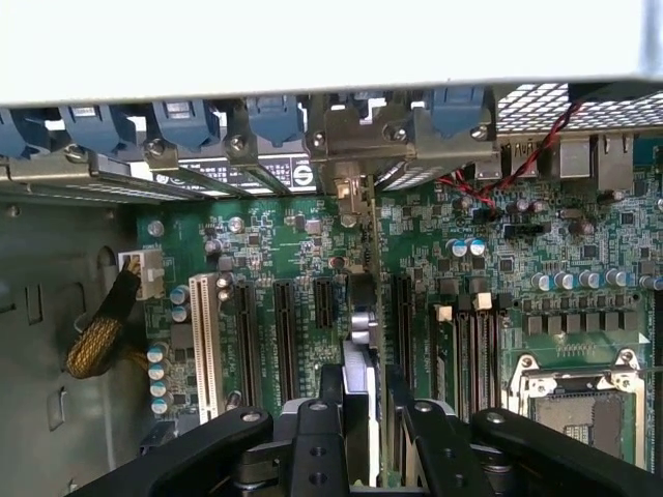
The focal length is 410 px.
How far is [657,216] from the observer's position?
21.6 centimetres

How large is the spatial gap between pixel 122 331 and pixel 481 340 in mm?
183

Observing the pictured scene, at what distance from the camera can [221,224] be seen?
212 millimetres

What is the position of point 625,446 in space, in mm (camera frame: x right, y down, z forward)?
(163, 107, 223)

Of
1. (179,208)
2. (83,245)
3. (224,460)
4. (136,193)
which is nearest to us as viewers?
(224,460)

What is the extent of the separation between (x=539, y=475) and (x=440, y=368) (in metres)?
0.132

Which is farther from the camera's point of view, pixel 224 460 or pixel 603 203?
pixel 603 203

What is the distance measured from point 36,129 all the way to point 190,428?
0.562 ft

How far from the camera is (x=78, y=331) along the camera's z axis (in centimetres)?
17.1

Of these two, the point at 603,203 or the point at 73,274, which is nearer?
the point at 73,274

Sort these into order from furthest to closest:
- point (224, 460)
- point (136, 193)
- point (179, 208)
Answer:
1. point (179, 208)
2. point (136, 193)
3. point (224, 460)

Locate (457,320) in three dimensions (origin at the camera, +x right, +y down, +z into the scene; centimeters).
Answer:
(6.6, 3.5, 21.4)

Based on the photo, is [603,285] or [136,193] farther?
[603,285]

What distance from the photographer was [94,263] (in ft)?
0.609

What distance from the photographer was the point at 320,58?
0.059 meters

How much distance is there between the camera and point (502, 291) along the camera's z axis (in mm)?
216

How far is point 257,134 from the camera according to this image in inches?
3.65

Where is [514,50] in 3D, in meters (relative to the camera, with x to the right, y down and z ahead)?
(0.027, -0.030, 0.060)

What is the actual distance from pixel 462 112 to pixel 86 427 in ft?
0.621

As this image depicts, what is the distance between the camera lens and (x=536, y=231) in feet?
0.675

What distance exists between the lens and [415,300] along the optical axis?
0.216 metres

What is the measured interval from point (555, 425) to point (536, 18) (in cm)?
22.5

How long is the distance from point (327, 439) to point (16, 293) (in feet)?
0.398
